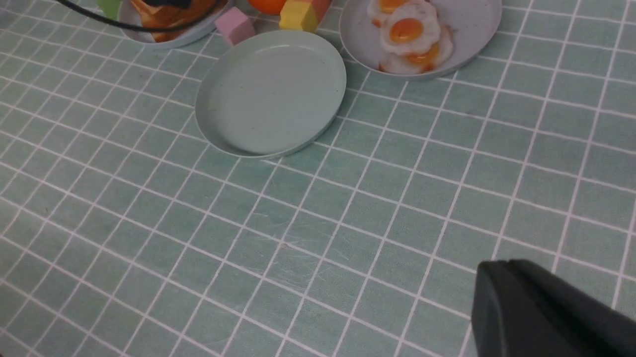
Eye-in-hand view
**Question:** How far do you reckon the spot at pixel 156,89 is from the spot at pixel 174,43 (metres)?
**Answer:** 0.071 metres.

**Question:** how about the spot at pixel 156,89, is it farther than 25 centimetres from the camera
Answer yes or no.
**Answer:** Yes.

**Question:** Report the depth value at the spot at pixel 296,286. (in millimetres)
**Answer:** 430 millimetres.

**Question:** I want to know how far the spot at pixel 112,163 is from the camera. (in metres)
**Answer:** 0.564 metres.

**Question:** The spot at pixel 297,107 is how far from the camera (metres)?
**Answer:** 0.528 metres.

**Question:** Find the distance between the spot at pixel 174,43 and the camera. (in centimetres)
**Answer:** 62.4 centimetres.

